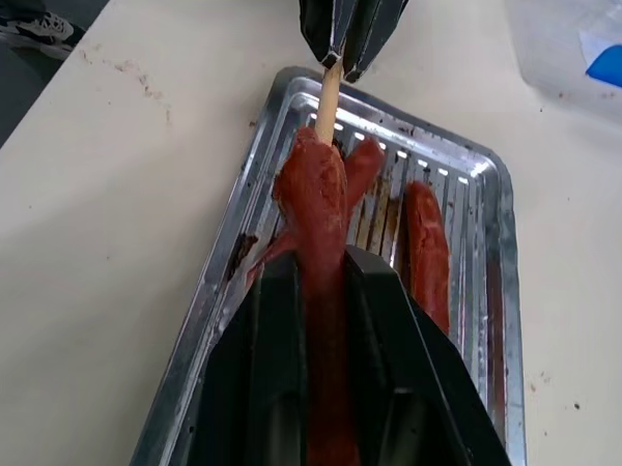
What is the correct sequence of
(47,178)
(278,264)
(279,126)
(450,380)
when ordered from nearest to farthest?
1. (450,380)
2. (278,264)
3. (47,178)
4. (279,126)

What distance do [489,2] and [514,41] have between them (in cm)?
3.8

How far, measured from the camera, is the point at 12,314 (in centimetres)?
12.8

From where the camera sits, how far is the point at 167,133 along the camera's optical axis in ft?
0.566

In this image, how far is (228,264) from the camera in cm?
15.0

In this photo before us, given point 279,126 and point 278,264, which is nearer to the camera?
point 278,264

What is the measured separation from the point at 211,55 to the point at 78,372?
0.493 feet

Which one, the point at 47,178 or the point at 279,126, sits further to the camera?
the point at 279,126

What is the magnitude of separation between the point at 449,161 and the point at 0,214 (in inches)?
7.74

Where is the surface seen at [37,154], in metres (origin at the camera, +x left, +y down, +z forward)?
(0.103, -0.030, 0.151)

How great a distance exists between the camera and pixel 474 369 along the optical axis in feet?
0.561

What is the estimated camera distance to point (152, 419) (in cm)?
12.0

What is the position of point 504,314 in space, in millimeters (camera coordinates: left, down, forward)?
(-85, 36, 183)

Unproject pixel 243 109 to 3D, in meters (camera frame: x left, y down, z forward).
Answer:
(0.032, -0.057, 0.188)

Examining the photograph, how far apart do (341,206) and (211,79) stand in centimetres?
12.9

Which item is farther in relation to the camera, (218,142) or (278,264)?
(218,142)

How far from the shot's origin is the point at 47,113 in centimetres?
15.8

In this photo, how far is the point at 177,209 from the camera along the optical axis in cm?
15.9

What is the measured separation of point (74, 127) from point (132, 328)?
0.086 meters

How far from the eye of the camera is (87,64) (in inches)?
6.85

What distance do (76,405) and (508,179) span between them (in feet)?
0.702

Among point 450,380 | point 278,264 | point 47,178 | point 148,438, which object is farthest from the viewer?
point 47,178

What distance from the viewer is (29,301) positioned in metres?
0.131
